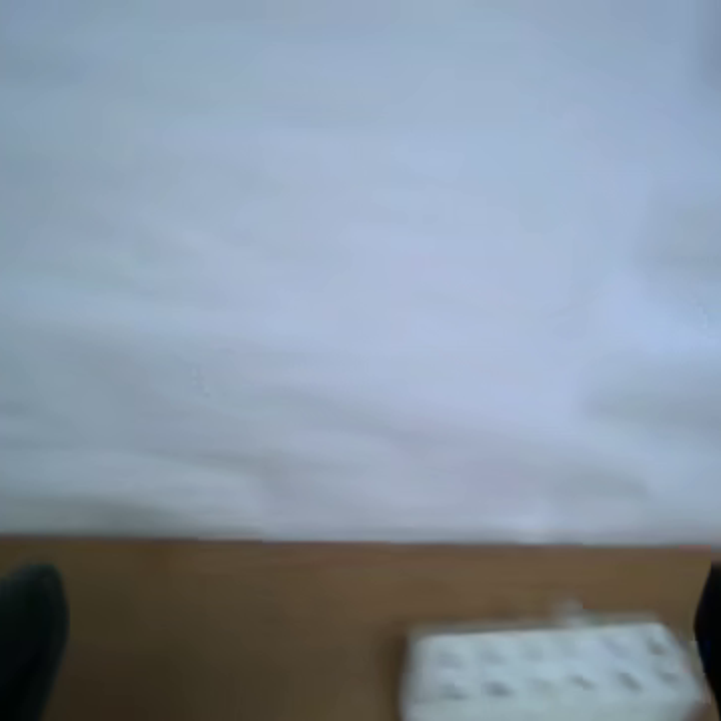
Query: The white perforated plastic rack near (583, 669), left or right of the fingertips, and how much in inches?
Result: right by 5.0 inches
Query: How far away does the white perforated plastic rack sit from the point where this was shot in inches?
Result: roughly 16.4 inches
